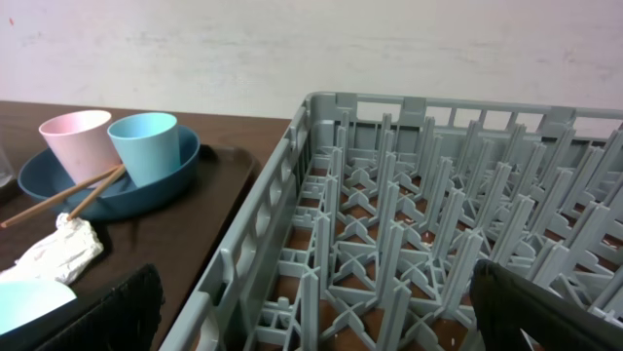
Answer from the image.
Which side of the image would the grey rack at pixel x=312, y=288 move toward on its way to the bowl at pixel x=127, y=200, the left or the right?
=> left
Moving the grey rack at pixel x=312, y=288 so it sits at the bowl at pixel x=127, y=200: farther from the camera, or closer to the camera?
=> farther
Using the bowl at pixel x=127, y=200 as the origin, is the grey rack at pixel x=312, y=288 up or down along the image's vertical axis?
=> down
